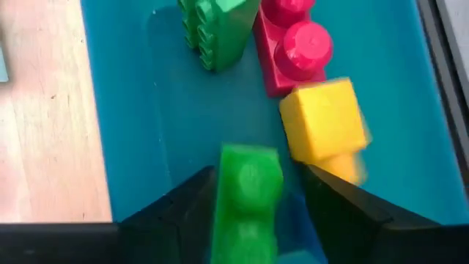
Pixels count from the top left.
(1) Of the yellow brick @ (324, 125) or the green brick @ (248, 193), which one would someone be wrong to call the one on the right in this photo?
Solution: The green brick
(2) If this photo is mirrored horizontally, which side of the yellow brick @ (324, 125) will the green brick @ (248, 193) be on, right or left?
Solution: Right
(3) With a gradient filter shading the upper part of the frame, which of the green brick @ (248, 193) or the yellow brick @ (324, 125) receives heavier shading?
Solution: The yellow brick
